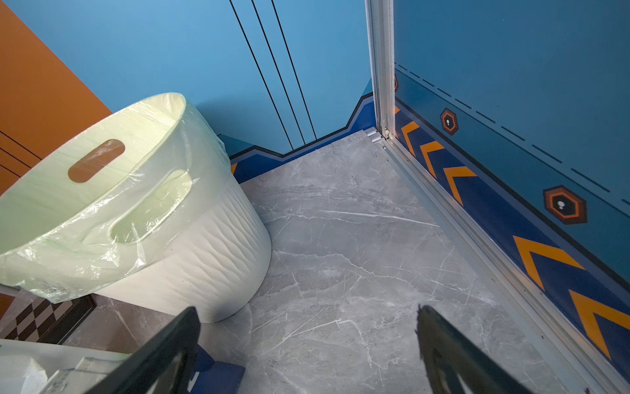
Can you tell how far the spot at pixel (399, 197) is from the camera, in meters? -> Maybe 0.458 meters.
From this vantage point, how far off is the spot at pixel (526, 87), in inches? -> Close to 9.5 inches.
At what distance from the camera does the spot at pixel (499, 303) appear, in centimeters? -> I'd say 31.1 centimeters.
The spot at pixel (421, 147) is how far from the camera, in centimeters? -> Close to 50.1 centimeters.
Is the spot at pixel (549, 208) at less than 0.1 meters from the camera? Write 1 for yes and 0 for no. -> 0
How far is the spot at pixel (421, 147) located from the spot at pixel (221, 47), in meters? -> 0.473 meters or so.
